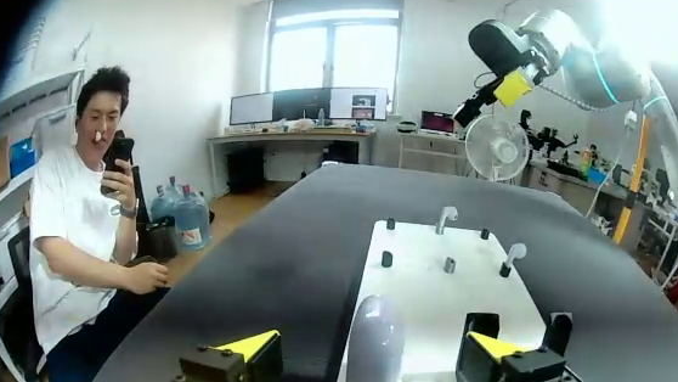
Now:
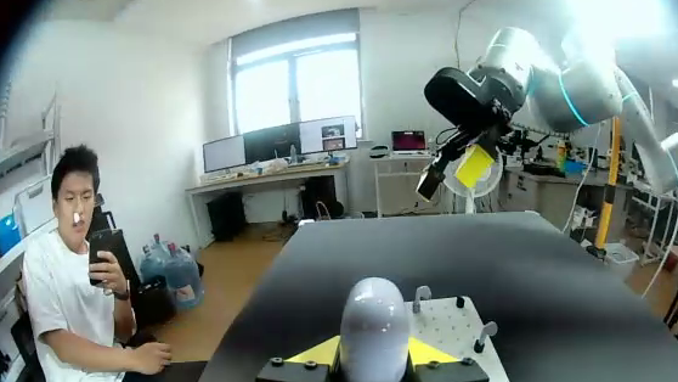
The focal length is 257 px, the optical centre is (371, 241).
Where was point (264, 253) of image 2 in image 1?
hidden
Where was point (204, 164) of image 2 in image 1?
[230, 117]
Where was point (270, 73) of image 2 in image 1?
[308, 38]
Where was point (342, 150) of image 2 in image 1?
[370, 120]
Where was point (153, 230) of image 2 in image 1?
[170, 173]
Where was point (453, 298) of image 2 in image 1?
[478, 231]
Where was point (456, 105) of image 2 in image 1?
[496, 50]
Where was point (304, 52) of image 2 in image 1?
[344, 22]
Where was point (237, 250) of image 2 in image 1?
[251, 202]
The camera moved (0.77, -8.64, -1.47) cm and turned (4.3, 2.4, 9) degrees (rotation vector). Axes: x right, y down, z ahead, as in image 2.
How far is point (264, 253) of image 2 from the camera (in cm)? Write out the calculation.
Same point in image 1: hidden, so can't triangulate
Depth by eye ~ 228.4 cm
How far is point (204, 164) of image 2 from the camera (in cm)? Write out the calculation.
Same point in image 1: (230, 117)
Lens distortion: too large to triangulate
Depth by eye ~ 234.4 cm
